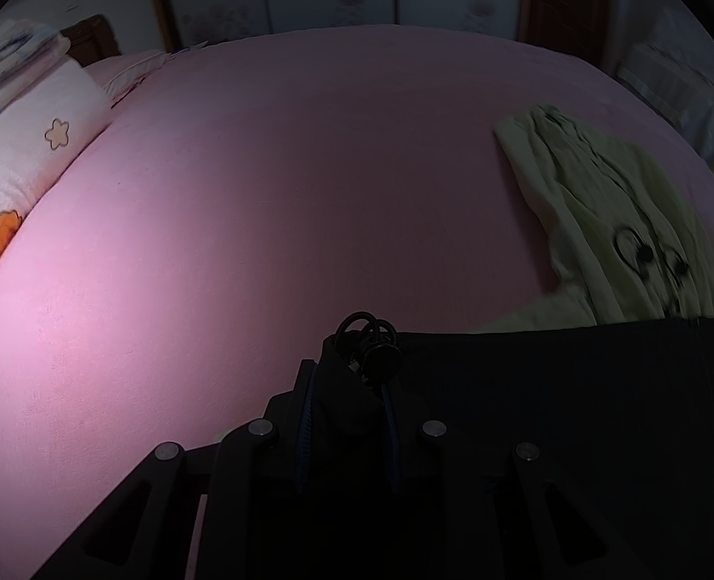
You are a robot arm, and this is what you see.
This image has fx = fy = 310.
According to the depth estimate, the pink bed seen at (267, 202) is 21.1 cm from the camera.
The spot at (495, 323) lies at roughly 15.5 cm from the camera.
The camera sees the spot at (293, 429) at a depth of 7.8 cm.
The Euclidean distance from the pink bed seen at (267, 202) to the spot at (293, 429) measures 17.5 cm.
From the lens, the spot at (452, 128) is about 27.0 cm away.
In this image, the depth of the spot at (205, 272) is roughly 17.6 cm.
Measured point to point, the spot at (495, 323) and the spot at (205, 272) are 17.3 cm apart.
